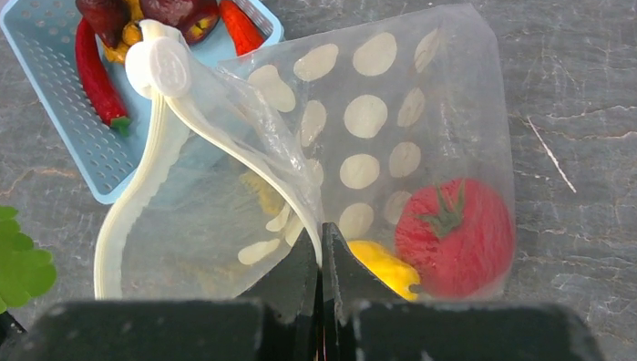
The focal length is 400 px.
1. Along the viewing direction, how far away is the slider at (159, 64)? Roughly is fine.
Roughly 0.11 m from the viewpoint.
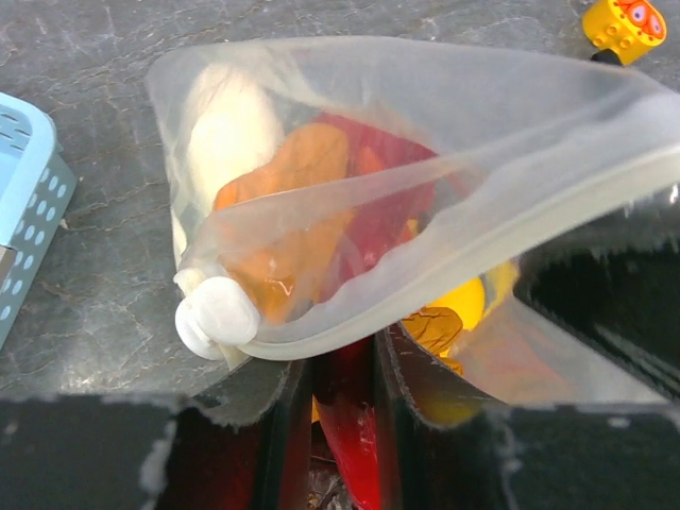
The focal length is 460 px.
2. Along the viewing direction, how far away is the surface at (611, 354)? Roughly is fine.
Roughly 0.07 m from the viewpoint.
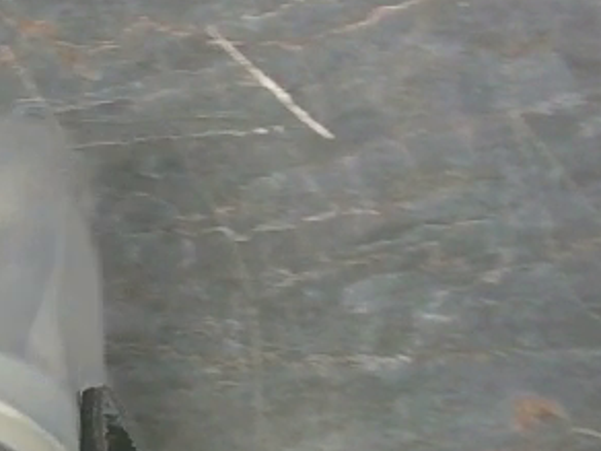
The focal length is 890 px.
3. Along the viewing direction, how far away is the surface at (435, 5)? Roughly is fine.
Roughly 0.40 m from the viewpoint.
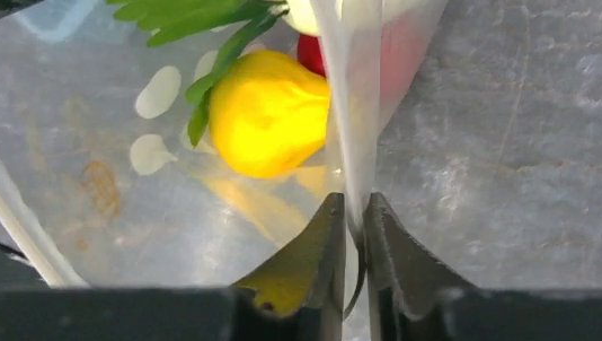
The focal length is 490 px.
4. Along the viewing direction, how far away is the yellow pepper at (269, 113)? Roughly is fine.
Roughly 0.25 m from the viewpoint.
